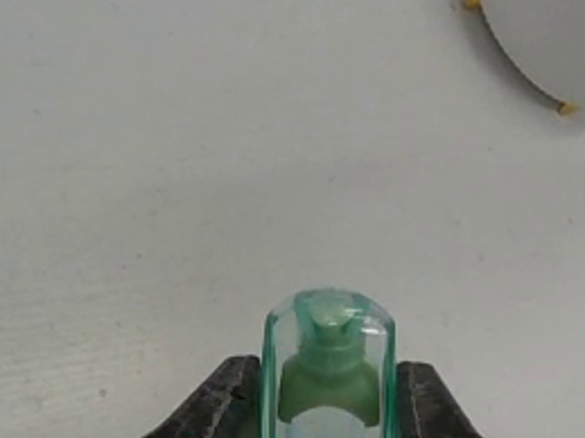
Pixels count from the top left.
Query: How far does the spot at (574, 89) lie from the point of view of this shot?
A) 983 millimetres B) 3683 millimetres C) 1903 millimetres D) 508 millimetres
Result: D) 508 millimetres
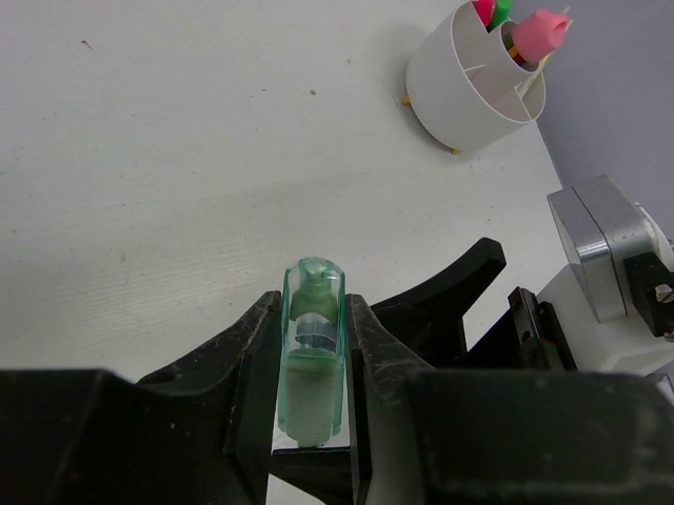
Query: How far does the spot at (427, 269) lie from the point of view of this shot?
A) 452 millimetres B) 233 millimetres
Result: A) 452 millimetres
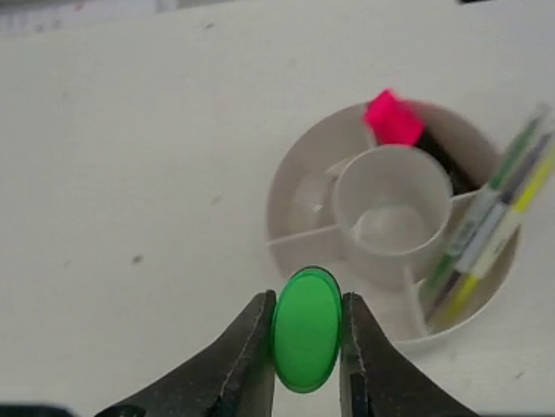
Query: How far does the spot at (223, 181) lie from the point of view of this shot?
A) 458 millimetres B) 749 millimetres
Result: A) 458 millimetres
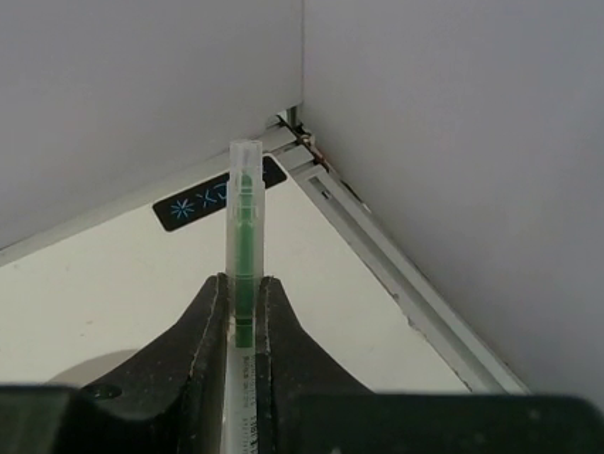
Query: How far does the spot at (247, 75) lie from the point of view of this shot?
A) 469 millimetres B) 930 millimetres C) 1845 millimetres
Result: A) 469 millimetres
